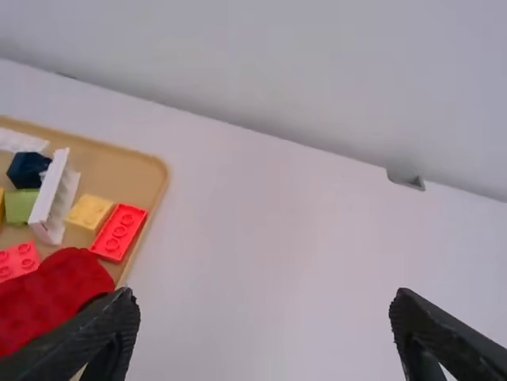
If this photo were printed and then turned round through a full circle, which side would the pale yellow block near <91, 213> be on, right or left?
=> left
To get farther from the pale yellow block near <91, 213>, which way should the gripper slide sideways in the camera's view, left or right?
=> right
